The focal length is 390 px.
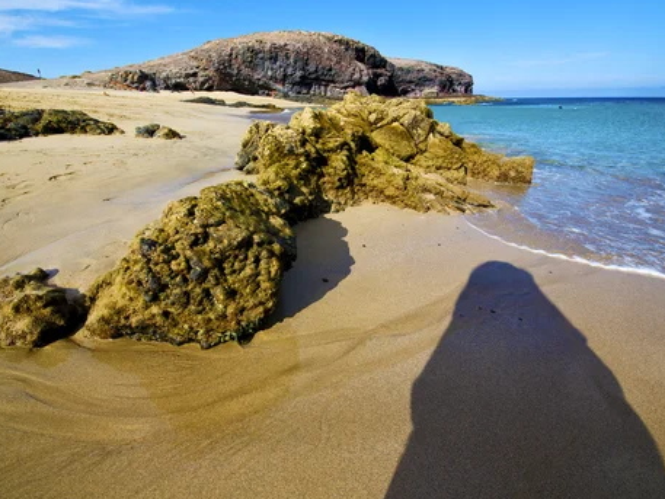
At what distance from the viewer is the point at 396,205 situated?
20.8 ft

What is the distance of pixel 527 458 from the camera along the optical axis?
2.06 metres

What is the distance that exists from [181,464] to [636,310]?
3.89m

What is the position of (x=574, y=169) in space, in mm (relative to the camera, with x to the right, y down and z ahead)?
(7146, -2371, 11172)

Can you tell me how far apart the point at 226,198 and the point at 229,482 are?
2252mm

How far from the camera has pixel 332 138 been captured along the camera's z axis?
6627mm

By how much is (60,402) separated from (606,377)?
356 cm

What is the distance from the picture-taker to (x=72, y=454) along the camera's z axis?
2.11 metres

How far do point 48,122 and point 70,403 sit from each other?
1117 centimetres

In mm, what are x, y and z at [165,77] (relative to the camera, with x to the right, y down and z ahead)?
(-21628, -22315, 51341)

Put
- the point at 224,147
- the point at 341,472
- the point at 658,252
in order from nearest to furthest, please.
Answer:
the point at 341,472 < the point at 658,252 < the point at 224,147

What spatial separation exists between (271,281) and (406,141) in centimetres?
672

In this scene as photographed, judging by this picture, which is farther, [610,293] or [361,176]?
[361,176]

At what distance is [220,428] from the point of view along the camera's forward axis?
2.27 metres

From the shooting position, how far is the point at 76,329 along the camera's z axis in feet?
9.97

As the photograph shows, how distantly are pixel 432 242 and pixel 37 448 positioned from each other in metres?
4.19

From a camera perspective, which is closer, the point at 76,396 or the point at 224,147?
the point at 76,396

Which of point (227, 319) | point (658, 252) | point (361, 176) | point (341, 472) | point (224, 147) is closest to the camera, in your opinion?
point (341, 472)

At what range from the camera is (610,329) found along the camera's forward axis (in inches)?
125

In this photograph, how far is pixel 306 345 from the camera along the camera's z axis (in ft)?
9.75

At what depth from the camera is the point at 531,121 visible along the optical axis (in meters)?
33.1

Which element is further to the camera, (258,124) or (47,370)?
(258,124)

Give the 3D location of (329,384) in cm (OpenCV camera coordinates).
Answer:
(-2, 90, 260)
